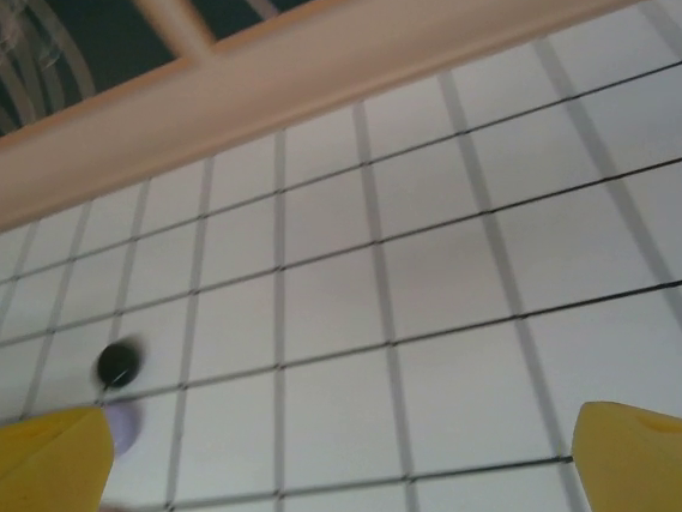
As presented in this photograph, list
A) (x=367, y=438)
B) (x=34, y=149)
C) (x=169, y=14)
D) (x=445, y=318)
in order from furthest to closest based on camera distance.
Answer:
(x=34, y=149) > (x=169, y=14) > (x=445, y=318) > (x=367, y=438)

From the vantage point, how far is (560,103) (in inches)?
17.40

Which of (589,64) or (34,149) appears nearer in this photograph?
(589,64)

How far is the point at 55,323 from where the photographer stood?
546mm

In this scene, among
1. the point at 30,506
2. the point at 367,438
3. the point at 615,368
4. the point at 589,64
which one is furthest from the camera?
the point at 589,64

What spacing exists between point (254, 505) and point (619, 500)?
13.01 inches

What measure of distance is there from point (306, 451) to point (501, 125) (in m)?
0.341

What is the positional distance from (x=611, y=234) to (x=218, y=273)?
0.358 metres

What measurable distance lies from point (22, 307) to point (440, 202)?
1.737 feet

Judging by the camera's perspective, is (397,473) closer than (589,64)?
Yes

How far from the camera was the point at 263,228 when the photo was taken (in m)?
0.500

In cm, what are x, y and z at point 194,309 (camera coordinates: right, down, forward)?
(-14.8, 5.5, 47.7)

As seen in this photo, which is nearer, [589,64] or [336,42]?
[589,64]

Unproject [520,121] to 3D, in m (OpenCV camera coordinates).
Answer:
(0.169, -0.126, 0.448)

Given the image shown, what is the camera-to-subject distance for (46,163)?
64.3cm

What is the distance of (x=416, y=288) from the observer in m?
0.399

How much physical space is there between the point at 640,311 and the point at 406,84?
336mm

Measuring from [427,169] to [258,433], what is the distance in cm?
28.4

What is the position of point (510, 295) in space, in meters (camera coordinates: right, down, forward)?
(0.130, 0.031, 0.366)

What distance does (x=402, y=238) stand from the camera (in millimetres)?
430

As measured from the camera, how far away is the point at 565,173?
40.3cm

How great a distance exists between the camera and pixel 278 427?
37.9cm

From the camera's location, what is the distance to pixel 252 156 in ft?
1.864
